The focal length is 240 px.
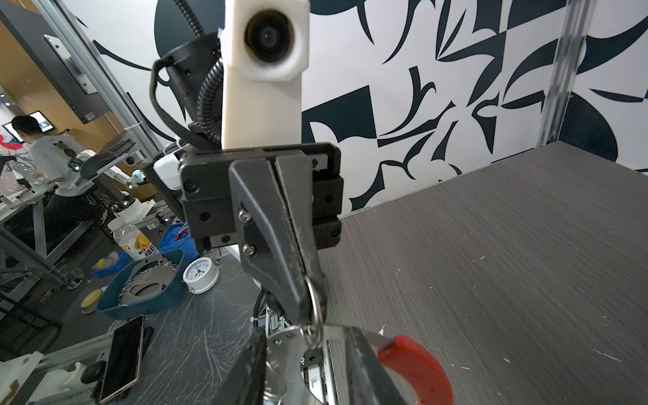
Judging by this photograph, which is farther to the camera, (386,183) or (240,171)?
(386,183)

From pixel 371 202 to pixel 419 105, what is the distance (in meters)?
0.30

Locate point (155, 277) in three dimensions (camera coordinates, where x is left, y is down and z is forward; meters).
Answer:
(0.489, 0.201, 0.664)

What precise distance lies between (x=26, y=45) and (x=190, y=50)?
1.669 ft

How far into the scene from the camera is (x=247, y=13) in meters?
0.09

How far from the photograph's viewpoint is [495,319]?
418 mm

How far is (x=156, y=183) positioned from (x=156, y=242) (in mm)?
653

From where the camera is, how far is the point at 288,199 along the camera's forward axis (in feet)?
0.37

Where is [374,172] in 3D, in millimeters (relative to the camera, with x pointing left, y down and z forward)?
(-147, -85, 736)

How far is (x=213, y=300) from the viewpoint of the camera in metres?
0.60

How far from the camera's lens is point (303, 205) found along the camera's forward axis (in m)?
0.11

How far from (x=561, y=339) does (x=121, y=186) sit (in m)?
1.47

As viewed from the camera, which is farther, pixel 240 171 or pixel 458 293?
pixel 458 293

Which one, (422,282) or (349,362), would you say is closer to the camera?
(349,362)

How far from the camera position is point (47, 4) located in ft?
1.32

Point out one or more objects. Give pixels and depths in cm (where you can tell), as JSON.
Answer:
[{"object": "red sleeve", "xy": [414, 360]}, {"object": "blue tub", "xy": [142, 308], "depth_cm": 60.1}]

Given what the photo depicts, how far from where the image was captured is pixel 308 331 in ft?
0.29

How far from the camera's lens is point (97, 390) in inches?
18.74
